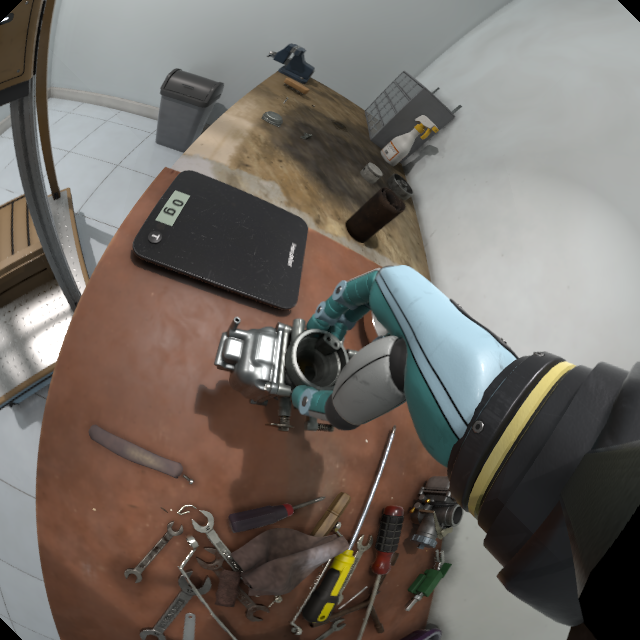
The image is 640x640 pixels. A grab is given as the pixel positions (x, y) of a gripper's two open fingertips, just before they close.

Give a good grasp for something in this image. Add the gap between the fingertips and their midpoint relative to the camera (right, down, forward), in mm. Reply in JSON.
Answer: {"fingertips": [[273, 493], [280, 523]], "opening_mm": 40, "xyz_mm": [-47, 207, 235]}

